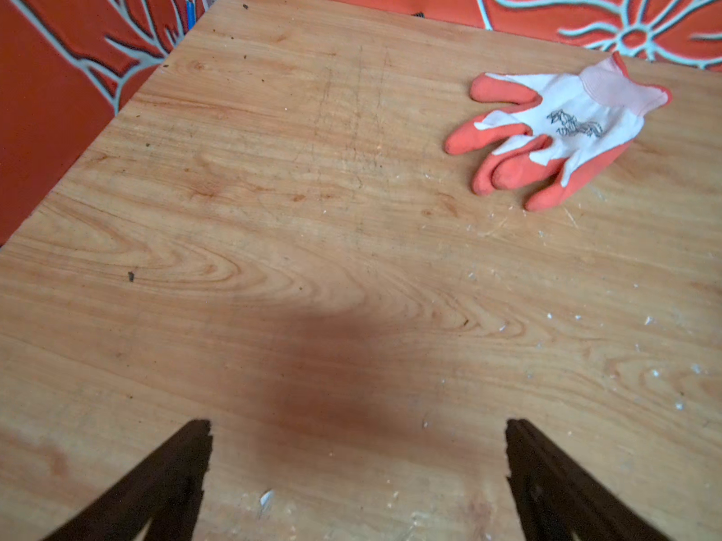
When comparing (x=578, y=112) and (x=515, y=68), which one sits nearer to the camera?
(x=578, y=112)

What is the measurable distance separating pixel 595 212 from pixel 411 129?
0.16 metres

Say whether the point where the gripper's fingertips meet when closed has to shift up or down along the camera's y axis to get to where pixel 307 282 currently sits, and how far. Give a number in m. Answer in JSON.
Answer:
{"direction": "up", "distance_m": 0.040}

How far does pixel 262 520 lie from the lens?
0.15 metres

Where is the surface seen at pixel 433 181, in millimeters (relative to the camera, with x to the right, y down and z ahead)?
(58, -67, 243)

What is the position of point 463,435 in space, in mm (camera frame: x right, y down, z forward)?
(55, 83, 167)

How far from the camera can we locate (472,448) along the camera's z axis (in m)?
0.17

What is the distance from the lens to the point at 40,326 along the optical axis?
0.590 ft

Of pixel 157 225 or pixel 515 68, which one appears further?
pixel 515 68

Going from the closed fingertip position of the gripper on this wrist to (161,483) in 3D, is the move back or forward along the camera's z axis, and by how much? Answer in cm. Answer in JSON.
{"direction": "back", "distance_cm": 2.3}

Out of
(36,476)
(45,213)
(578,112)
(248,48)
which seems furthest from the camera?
(248,48)

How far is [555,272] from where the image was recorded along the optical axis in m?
0.21

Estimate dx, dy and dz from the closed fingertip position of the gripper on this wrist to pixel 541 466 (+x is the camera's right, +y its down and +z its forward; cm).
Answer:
(4.8, -0.1, -1.7)

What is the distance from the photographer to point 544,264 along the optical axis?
0.21m

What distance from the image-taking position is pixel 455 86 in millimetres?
298

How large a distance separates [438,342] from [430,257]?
2.21 inches

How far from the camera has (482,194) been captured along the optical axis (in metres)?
0.23

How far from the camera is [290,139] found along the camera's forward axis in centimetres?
25.6

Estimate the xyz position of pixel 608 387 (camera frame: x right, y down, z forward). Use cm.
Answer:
(14.4, 6.4, 18.2)

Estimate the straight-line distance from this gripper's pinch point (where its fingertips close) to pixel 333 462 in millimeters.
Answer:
77

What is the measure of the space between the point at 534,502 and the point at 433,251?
149 millimetres

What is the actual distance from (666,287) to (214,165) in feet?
1.12

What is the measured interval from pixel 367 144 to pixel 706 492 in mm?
285

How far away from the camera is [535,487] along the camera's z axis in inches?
3.27

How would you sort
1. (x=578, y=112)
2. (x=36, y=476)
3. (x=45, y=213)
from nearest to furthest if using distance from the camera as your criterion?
(x=36, y=476)
(x=45, y=213)
(x=578, y=112)

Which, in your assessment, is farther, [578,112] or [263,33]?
[263,33]

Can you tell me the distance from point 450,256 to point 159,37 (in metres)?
0.40
